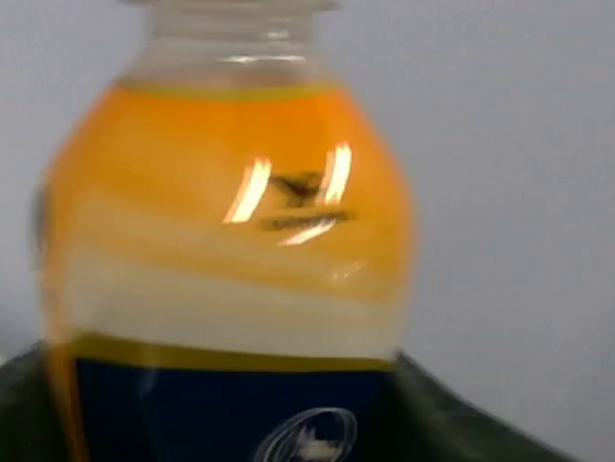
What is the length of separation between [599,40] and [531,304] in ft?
0.564

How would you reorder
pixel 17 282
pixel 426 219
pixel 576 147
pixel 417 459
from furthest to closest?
1. pixel 17 282
2. pixel 426 219
3. pixel 576 147
4. pixel 417 459

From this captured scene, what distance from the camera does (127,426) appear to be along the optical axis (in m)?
0.112

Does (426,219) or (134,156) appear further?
(426,219)

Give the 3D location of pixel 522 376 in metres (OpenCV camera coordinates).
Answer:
(0.152, 0.104, 0.512)

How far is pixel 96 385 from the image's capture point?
113 millimetres

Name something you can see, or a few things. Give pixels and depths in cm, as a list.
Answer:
- orange bottle (226, 237): 10.7 cm

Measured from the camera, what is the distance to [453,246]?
47.6 centimetres

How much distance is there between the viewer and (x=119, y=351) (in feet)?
0.360

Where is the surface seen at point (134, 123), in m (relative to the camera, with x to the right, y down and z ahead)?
(-0.028, -0.017, 0.114)

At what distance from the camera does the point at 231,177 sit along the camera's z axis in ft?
0.357

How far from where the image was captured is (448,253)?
0.478 meters

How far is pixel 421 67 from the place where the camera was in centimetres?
42.9

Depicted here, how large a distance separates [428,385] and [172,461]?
4.4 centimetres

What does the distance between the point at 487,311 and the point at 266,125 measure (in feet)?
1.332

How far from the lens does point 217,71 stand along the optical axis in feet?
0.386

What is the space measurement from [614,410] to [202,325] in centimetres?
48.4

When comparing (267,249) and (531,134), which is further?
(531,134)
